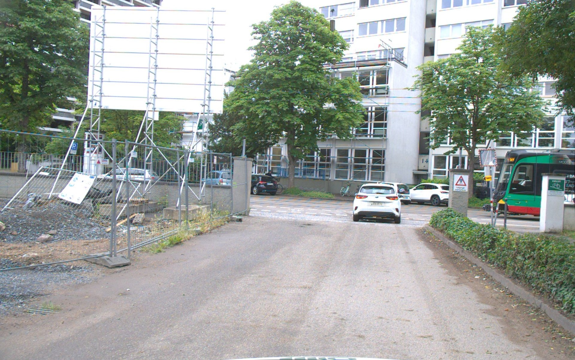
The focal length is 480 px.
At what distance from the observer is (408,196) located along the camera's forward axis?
1370 inches

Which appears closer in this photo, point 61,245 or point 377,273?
point 377,273

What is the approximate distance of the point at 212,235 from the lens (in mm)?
11807

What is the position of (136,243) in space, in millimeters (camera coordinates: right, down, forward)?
(-3097, 1261, 9615)

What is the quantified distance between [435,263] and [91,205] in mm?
10313

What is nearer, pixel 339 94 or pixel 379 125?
pixel 339 94

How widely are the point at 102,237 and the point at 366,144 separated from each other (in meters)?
35.6

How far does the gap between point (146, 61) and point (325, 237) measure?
31.4 ft

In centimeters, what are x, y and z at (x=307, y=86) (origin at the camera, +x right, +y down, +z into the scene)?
(123, -684, 3839)

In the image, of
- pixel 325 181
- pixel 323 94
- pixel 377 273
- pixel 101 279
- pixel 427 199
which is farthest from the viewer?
pixel 325 181

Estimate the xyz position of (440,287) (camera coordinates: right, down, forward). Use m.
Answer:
(2.14, 1.52, 6.96)

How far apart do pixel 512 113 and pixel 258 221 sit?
77.9 feet

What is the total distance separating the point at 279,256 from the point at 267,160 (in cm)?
4149

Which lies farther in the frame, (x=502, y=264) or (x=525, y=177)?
(x=525, y=177)

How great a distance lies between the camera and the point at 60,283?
21.7 ft

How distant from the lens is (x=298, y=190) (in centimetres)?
3758

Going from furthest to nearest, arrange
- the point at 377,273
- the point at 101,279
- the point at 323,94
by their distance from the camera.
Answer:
1. the point at 323,94
2. the point at 377,273
3. the point at 101,279

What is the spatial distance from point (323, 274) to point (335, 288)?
85 cm

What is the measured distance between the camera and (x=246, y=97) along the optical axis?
3429cm

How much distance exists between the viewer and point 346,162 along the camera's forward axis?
45.8 m

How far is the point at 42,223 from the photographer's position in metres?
10.1

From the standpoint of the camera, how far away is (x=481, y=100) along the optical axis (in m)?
39.2

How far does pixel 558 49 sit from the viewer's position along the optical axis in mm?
6951
